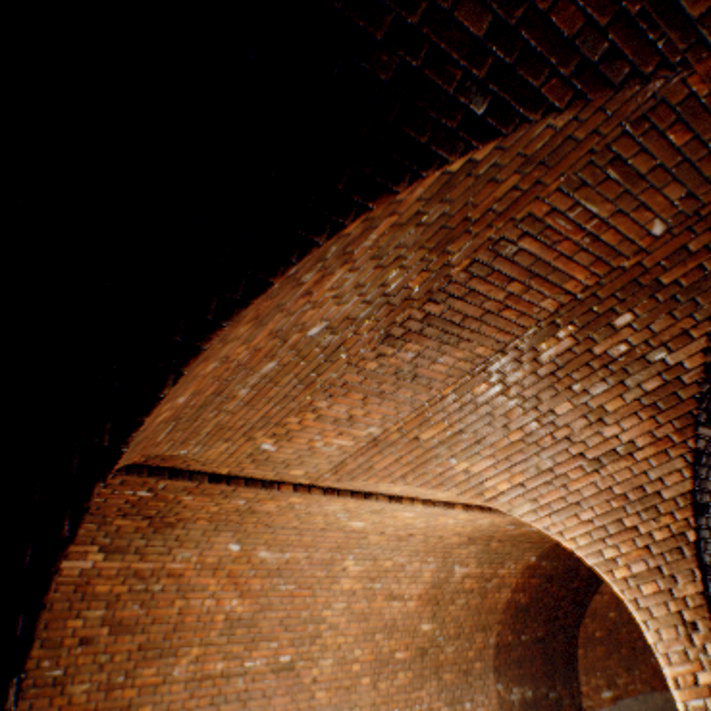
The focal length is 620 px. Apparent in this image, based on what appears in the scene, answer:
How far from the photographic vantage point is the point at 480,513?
681 cm

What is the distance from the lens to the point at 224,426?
4219mm

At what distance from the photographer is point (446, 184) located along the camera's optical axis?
259 centimetres

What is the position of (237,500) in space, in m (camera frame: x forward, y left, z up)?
(5.41, 1.01, -1.28)

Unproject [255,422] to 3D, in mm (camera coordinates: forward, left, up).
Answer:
(4417, 685, -497)

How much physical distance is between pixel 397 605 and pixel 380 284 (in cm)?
605

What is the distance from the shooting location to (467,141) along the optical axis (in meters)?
2.42

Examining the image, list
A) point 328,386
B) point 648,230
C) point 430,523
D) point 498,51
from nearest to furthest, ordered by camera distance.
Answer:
point 498,51 → point 648,230 → point 328,386 → point 430,523

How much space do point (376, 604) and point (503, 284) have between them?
5.62 metres

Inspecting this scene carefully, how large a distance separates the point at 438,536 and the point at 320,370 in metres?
4.45

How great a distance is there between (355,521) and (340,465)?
130cm

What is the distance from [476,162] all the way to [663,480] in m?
3.02

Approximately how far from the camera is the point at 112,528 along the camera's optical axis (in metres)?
5.61

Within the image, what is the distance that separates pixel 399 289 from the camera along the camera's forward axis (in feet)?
11.1

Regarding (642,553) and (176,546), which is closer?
(642,553)

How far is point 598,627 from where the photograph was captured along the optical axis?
10.8 meters

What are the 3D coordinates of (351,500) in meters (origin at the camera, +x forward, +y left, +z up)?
(5.82, 0.03, -1.40)

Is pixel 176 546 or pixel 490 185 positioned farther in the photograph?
pixel 176 546

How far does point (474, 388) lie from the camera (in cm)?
444

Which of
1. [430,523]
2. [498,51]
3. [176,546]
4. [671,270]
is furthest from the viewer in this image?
[430,523]

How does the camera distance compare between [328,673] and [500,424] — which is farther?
[328,673]

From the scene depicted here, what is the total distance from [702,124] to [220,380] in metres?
2.54

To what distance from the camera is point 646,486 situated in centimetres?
438
